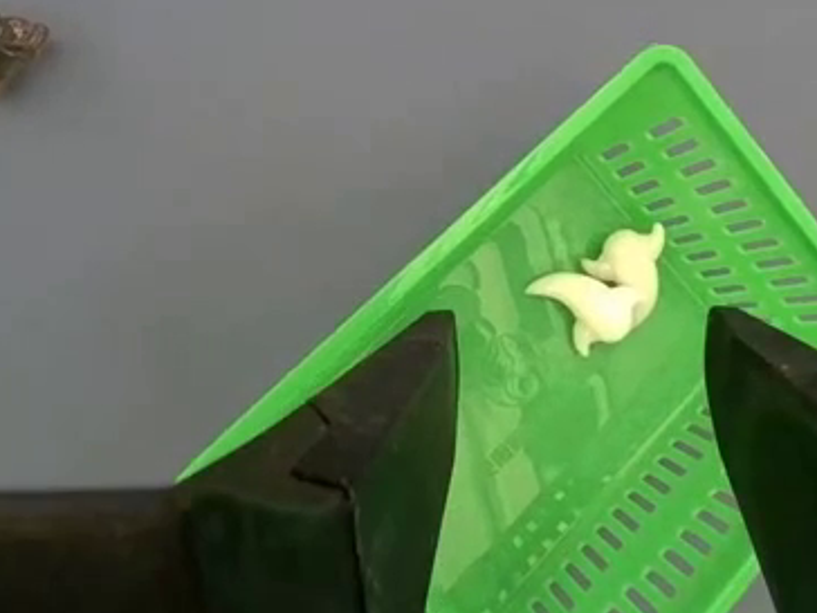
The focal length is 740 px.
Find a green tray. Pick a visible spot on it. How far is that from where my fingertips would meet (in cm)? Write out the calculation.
Where the fingertips would meet: at (580, 360), depth ≈ 10.9 cm
Green tray: at (591, 537), depth ≈ 21.0 cm
Ahead = object depth - fingertip depth = 21.0 - 10.9 = 10.1 cm
Right of the fingertips ≈ 1.3 cm
Down from the fingertips ≈ 6.8 cm
Straight-line distance = √(ahead² + right² + down²) = √(10.1² + 1.3² + 6.8²) = 12.2 cm
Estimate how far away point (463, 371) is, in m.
0.210
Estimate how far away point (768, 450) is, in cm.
8.5
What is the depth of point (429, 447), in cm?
8.6
